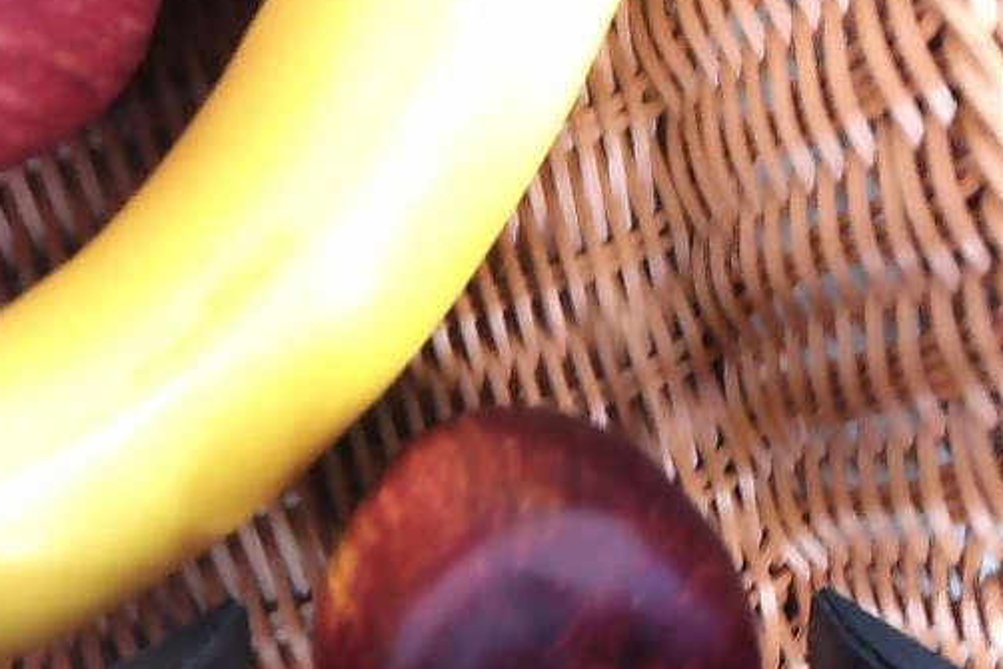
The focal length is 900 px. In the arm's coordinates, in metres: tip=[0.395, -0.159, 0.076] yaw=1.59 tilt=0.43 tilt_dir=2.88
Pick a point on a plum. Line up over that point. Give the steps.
Plum: at (542, 648)
Where the gripper would land: (539, 620)
Gap right in the picture ≈ -0.002 m
Gap up in the picture ≈ 0.001 m
Picture right, in the arm's axes = (cos(yaw), sin(yaw)) = (cos(1.59), sin(1.59)) = (-0.019, 1.000)
Picture up, in the arm's axes = (-sin(yaw), cos(yaw)) = (-1.000, -0.019)
Move = gap right × picture right + gap up × picture up = -0.002 × (-0.019, 1.000) + 0.001 × (-1.000, -0.019) = (-0.001, -0.002) m
Goal = tip + move = (0.395, -0.159) + (-0.001, -0.002) = (0.394, -0.161) m
Distance to move = √((-0.001)² + (-0.002)²) = 0.002 m
Lined up before the move (within 0.02 m)? 0.002 < 0.02, so yes
